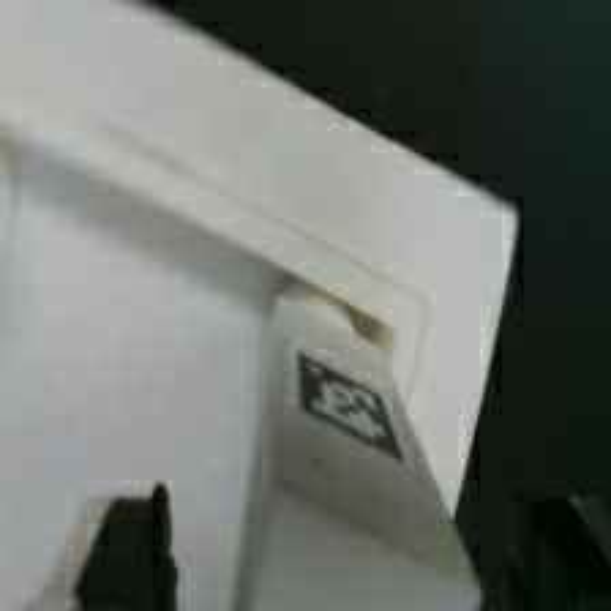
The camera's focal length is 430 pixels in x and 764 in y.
[INFO] depth of pixel <126, 484>: 150 mm
[INFO] pixel <552, 535> distance from lens: 74 mm
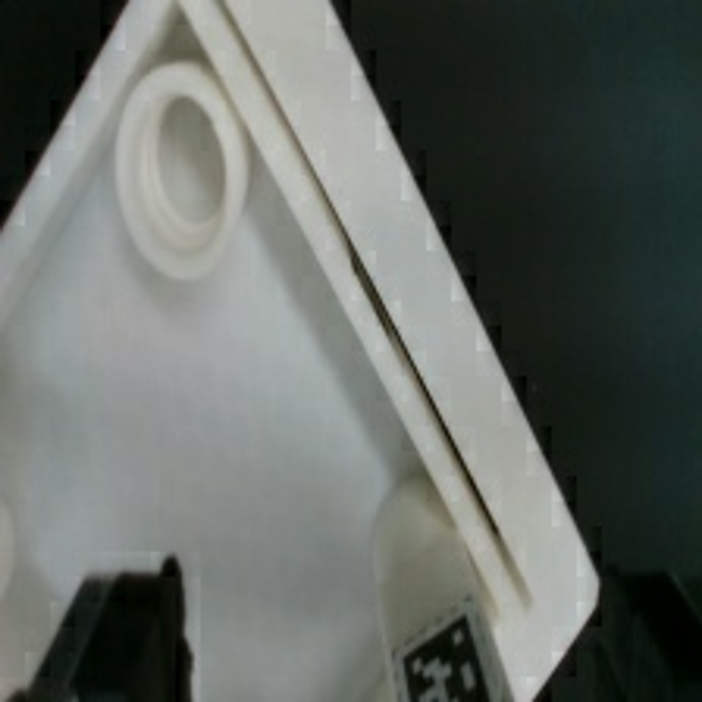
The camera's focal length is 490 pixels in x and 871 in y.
[INFO] depth of pixel <531, 399>: 192 mm
[INFO] pixel <211, 512> distance from lens: 182 mm
